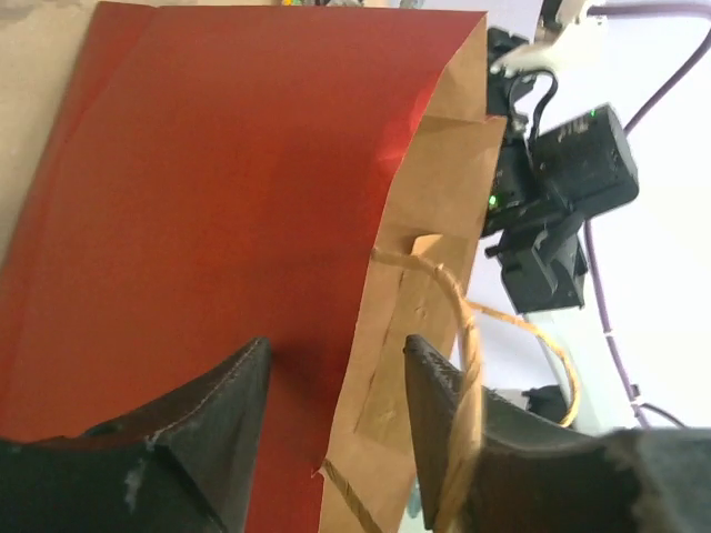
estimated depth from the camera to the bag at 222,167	17.4 centimetres
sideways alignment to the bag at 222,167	4.7 centimetres to the left
